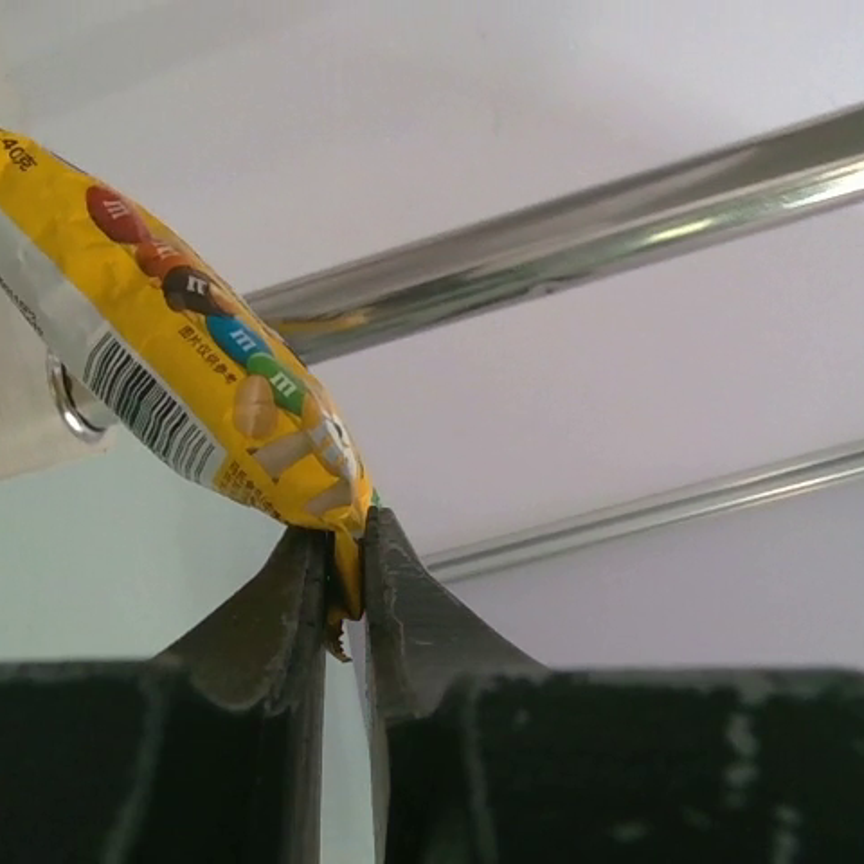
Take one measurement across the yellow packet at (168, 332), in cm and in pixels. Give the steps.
Physical span ≈ 2.9 cm
Edge pixels: (100, 398), (223, 281)
Span in pixels = sqrt((223 - 100)^2 + (398 - 281)^2) = 170 px
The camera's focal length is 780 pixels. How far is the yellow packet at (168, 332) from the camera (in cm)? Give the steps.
Depth = focal length * physical span / span in pixels = 780 * 2.9 / 170 = 13.3 cm
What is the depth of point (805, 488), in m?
0.794
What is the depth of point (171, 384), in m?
0.129
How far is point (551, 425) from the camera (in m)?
0.632
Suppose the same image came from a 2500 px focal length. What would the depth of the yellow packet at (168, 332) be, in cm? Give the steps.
Depth = focal length * physical span / span in pixels = 2500 * 2.9 / 170 = 42.6 cm
